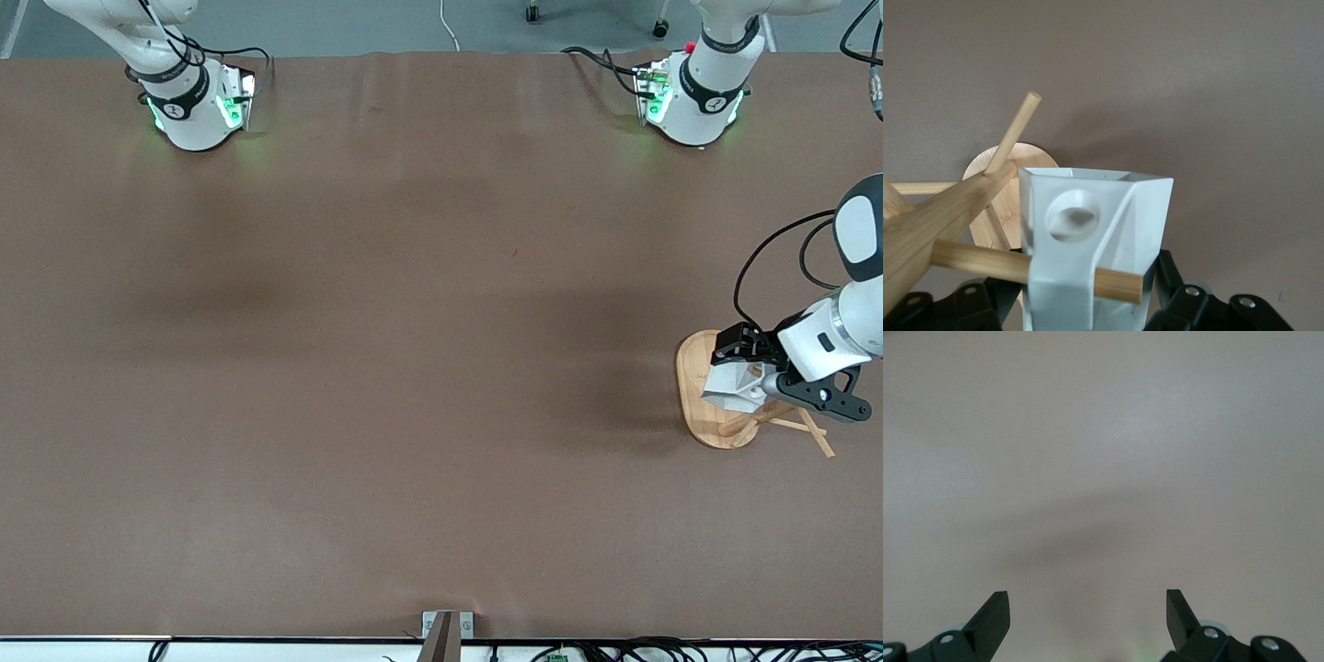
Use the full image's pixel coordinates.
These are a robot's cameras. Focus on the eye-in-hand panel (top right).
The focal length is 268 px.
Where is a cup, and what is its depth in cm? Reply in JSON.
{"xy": [1141, 214], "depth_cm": 12.2}
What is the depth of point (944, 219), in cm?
11.7
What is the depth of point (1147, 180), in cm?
12.3
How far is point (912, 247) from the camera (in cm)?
9.0
